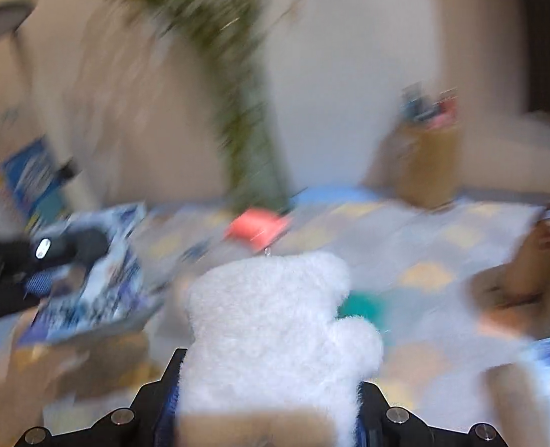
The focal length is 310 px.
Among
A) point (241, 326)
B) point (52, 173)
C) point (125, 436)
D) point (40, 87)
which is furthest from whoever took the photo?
point (52, 173)

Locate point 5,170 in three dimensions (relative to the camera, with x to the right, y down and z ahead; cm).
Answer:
(-44.7, -11.6, 36.9)

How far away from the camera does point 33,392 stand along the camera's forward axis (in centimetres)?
21.2

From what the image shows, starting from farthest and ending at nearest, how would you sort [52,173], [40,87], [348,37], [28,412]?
[52,173] > [40,87] > [348,37] > [28,412]

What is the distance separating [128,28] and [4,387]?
537 mm

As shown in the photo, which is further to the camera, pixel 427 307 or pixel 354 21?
pixel 354 21

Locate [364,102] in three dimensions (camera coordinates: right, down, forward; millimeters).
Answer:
(132, -182, 419)

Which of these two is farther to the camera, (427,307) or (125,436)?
(427,307)

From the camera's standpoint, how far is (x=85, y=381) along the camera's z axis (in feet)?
0.739

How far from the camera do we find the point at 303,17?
0.363m

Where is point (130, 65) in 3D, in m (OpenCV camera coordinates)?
(-0.225, -0.269, 0.418)

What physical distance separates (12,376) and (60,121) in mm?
462

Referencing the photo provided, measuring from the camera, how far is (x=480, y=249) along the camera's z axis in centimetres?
30.3

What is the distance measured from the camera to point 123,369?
0.776 ft

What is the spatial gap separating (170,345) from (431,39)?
20.17 inches

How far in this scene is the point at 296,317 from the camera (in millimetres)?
99

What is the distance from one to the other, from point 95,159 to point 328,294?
22.15 inches

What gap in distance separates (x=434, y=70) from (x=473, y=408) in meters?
0.426

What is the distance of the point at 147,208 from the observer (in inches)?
21.97

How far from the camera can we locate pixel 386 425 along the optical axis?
6.5cm

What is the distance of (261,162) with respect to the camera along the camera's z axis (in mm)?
429

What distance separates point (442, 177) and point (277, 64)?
0.272 meters
